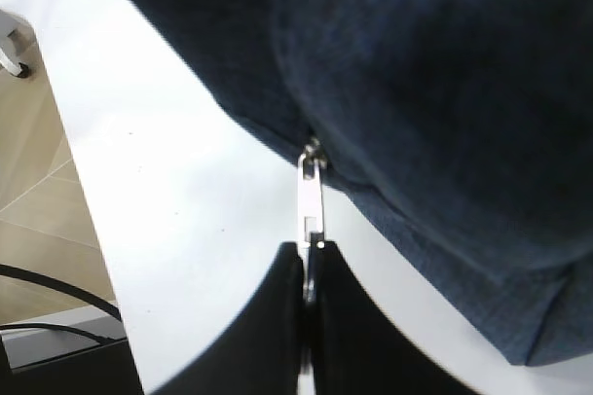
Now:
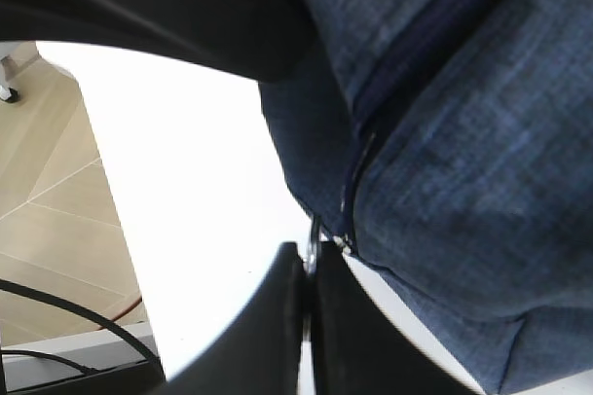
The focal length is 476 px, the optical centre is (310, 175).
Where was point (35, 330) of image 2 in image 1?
[66, 301]
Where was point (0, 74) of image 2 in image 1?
[9, 49]
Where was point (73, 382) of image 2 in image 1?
[85, 354]
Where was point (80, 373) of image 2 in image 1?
[96, 343]
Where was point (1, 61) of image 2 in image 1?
[9, 36]
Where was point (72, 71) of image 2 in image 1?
[27, 19]
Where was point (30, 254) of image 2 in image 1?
[55, 227]
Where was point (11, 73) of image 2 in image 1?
[21, 47]
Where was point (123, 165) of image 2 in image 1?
[81, 119]
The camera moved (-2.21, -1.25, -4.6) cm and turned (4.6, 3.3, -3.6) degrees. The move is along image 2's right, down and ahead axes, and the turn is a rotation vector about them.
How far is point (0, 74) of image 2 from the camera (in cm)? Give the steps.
Same point in image 1: (9, 49)
Lens distortion: small
Corrected for the turn = (9, 49) rotated by (-4.6, -3.3, 3.6) degrees = (-17, 65)
Shift in x = -17 - 0 = -17 px
Pixels from centre = -17 - 310 = -327 px
Depth = (focal length × move right - pixels from centre × move ahead) / shift = (476 × (-2.21) - (-327) × (-4.6)) / (-17) = (-1051.96 - 1504.2) / (-17) = -2556.16 / (-17) = 150.4 cm
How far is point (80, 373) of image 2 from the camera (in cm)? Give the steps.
Same point in image 1: (96, 343)
Lens distortion: small
Corrected for the turn = (96, 343) rotated by (-4.6, -3.3, 3.6) degrees = (42, 377)
Shift in x = 42 - 80 = -38 px
Pixels from centre = 42 - 310 = -268 px
Depth = (focal length × move right - pixels from centre × move ahead) / shift = (476 × (-2.21) - (-268) × (-4.6)) / (-38) = (-1051.96 - 1232.8) / (-38) = -2284.76 / (-38) = 60.1 cm
